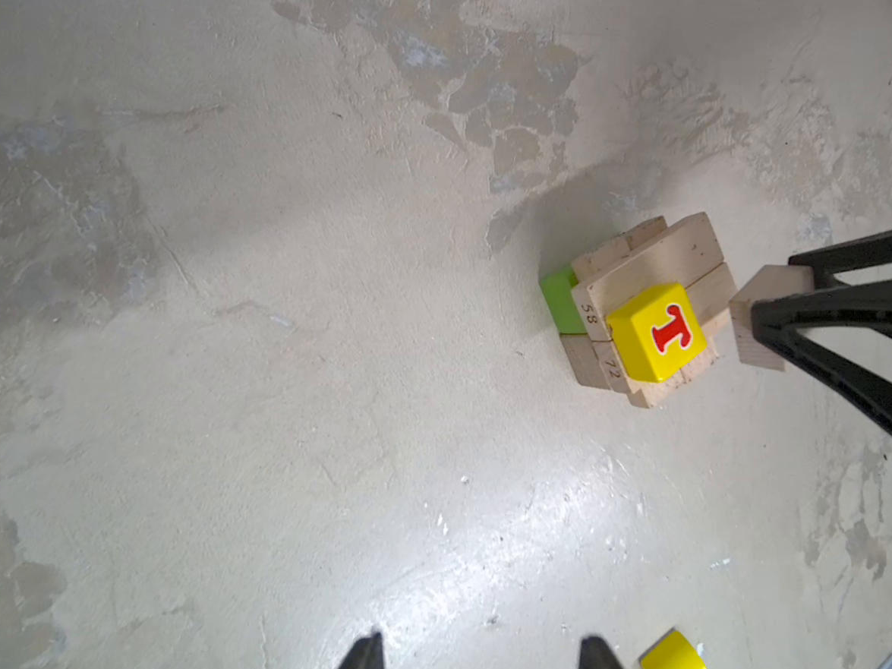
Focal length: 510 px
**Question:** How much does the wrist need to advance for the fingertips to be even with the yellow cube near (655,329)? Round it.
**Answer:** 5 in

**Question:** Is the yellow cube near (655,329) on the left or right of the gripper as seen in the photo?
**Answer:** Right

